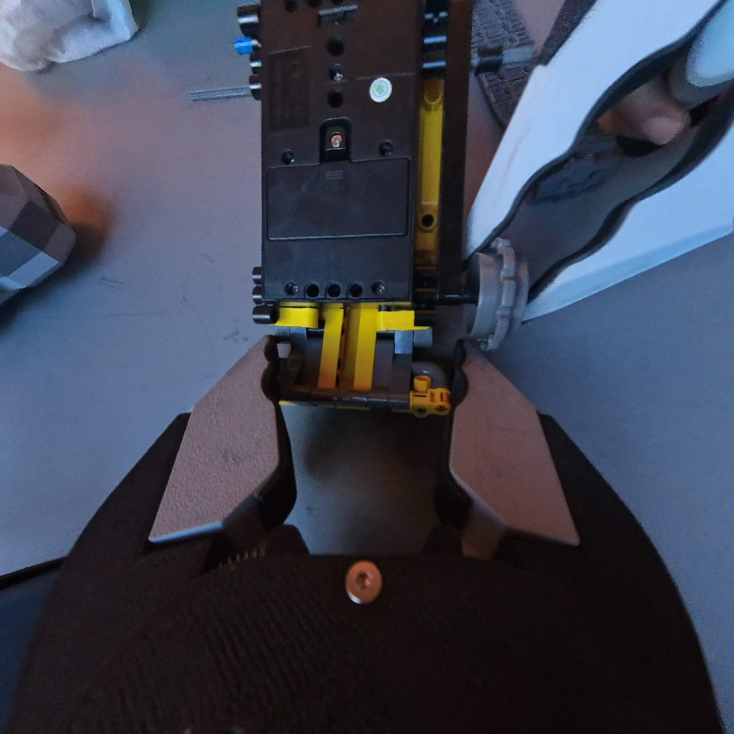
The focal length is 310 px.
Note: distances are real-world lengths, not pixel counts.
The segment joining the spot at pixel (321, 339) and the spot at pixel (655, 419) has a length of 15.3 cm.
The segment joining the spot at pixel (177, 421) and the spot at pixel (460, 239) has a length of 10.7 cm.
The segment joining the spot at pixel (629, 515) and the spot at pixel (169, 270) has a length of 21.5 cm.
The spot at pixel (169, 270) lies at roughly 17.2 cm from the camera.
The camera depth at the spot at pixel (321, 339) is 13.0 cm.
Between the spot at pixel (449, 90) and the spot at pixel (629, 515), the nearer to the camera turns out to be the spot at pixel (629, 515).
Along the camera's viewing axis, the spot at pixel (460, 239) is 10.8 cm out.
